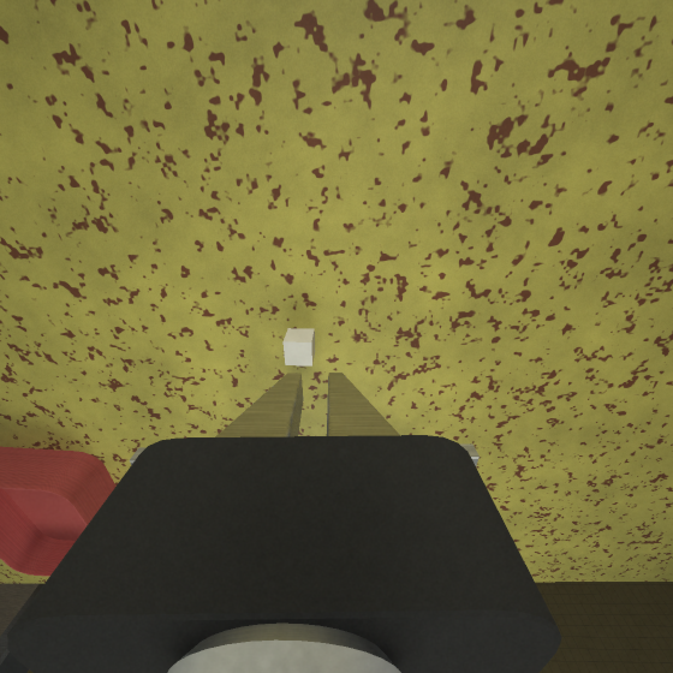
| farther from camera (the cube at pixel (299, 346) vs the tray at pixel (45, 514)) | the tray |
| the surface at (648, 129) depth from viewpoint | 5.9 inches |
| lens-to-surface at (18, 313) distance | 8.5 inches |
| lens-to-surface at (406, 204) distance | 6.7 inches |
